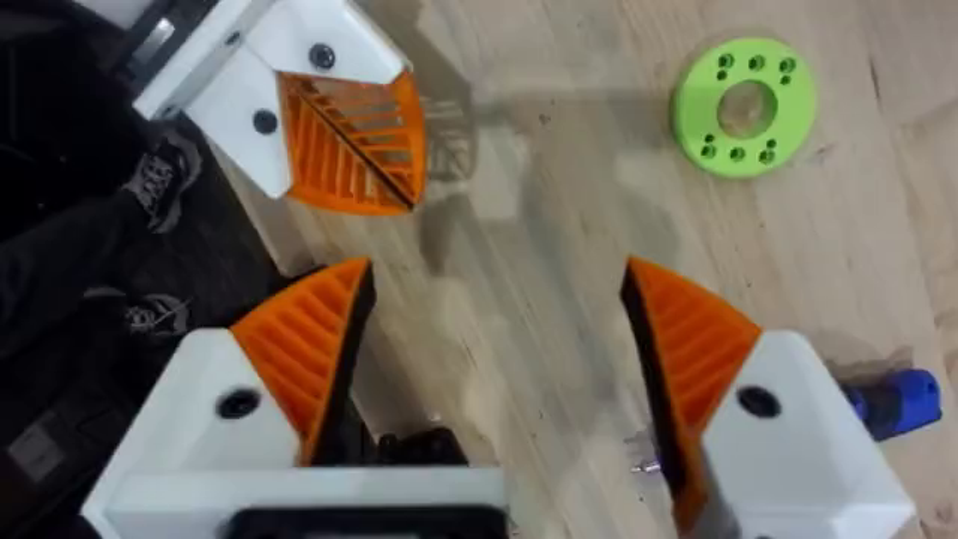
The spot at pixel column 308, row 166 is 7 inches above the table.
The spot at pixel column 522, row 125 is 0 inches above the table.
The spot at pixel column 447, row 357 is 0 inches above the table.
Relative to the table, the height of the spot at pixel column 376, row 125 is 6 inches.
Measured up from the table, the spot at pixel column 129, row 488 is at 13 inches.
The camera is 16 inches above the table.
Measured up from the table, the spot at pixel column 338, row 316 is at 11 inches.
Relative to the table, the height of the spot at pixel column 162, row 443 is 13 inches.
